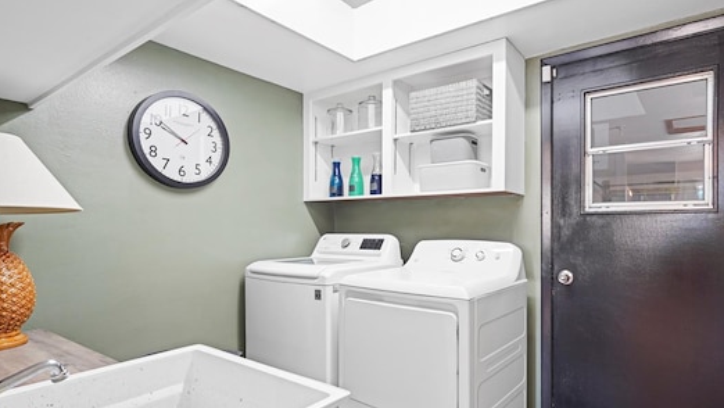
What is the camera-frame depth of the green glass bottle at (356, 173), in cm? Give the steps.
Edge pixels: (356, 156), (356, 196)
Physical size parallel to the image plane ≈ 27.3 cm
Size in pixels = 196 - 156 = 40 px
Focal length ≈ 420 px
Distance from the camera = focal length × physical size / size in pixels = 420 × 27.3 / 40 = 286.6 cm
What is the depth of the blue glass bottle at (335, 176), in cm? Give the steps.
Edge pixels: (336, 160), (336, 197)
Physical size parallel to the image plane ≈ 25.5 cm
Size in pixels = 197 - 160 = 37 px
Distance from the camera = focal length × physical size / size in pixels = 420 × 25.5 / 37 = 289.5 cm
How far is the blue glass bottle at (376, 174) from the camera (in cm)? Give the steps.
Edge pixels: (376, 152), (375, 195)
Physical size parallel to the image plane ≈ 27.5 cm
Size in pixels = √((376 - 375)² + (195 - 152)²) = 43 px
Distance from the camera = focal length × physical size / size in pixels = 420 × 27.5 / 43 = 268.6 cm
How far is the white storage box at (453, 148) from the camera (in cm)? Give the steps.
Edge pixels: (430, 150), (477, 146)
Physical size parallel to the image plane ≈ 26.8 cm
Size in pixels = √((477 - 430)² + (150 - 146)²) = 47 px
Distance from the camera = focal length × physical size / size in pixels = 420 × 26.8 / 47 = 239.5 cm
